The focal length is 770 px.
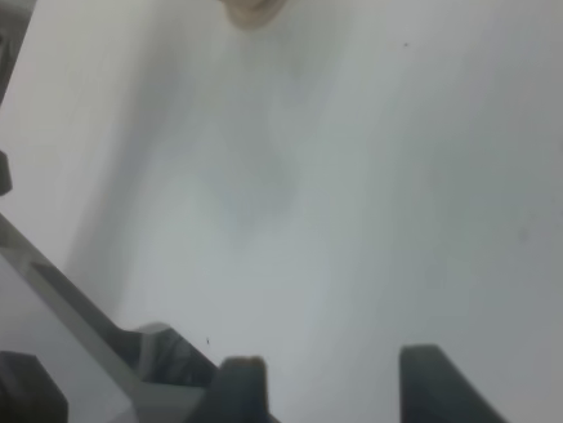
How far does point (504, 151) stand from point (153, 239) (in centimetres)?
25.6

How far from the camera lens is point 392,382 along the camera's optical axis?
0.317 metres

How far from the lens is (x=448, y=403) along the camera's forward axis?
3.79 inches

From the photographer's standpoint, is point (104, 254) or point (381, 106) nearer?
point (381, 106)

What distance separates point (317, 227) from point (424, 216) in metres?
0.066

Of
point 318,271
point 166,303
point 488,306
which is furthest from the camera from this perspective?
point 166,303

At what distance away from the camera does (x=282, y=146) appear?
419mm

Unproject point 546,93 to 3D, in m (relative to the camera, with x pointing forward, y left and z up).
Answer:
(0.300, -0.103, 0.046)

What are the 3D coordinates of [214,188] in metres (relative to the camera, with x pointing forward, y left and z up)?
(0.459, 0.040, 0.013)

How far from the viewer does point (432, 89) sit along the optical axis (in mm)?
346

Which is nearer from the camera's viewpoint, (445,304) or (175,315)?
(445,304)

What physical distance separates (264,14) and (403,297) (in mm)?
212

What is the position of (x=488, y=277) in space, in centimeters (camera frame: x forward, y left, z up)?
(29.5, -7.9, -2.5)

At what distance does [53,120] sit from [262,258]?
1.160 ft

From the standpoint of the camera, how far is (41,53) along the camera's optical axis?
758mm

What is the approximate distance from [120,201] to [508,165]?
0.315 m

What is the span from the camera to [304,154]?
403mm

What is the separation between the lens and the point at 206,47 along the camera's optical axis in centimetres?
51.7

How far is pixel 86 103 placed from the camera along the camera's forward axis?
25.17 inches

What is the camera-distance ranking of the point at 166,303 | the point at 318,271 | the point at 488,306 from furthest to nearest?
the point at 166,303 > the point at 318,271 > the point at 488,306

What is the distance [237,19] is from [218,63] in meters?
0.031

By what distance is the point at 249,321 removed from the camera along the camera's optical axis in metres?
0.396
